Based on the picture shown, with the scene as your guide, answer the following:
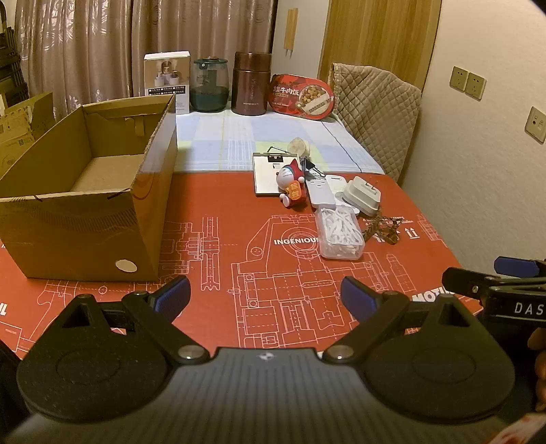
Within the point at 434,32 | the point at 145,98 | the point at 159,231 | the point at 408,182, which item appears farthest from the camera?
the point at 408,182

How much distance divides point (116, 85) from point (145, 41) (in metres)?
0.374

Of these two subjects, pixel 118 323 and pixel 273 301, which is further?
pixel 273 301

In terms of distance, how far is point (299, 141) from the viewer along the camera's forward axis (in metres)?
0.512

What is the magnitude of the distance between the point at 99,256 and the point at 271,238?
0.731 feet

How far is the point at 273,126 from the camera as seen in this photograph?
2.203 feet

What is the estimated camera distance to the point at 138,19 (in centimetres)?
101.0

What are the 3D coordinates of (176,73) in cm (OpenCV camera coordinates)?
(-25.4, -40.3, 60.7)

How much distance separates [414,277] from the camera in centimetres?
31.4

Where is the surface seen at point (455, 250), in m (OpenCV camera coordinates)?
(0.742, 0.134, 0.795)

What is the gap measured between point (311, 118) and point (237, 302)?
64.5cm

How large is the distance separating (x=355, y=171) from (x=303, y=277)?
319 mm

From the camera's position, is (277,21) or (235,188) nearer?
(235,188)

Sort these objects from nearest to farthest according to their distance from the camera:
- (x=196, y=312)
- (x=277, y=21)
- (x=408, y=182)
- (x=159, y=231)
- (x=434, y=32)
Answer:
(x=196, y=312), (x=159, y=231), (x=434, y=32), (x=408, y=182), (x=277, y=21)

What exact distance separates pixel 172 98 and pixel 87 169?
0.785ft

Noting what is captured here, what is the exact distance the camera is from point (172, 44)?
4.103 ft

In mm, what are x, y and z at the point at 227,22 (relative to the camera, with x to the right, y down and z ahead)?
(-235, -1167, 1195)

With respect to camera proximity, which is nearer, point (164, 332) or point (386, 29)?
point (164, 332)

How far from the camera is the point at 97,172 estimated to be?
0.432 metres

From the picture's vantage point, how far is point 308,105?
28.72 inches

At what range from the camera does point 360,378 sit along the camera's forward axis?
0.159ft

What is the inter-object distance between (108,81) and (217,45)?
0.765 meters

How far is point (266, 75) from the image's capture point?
26.42 inches
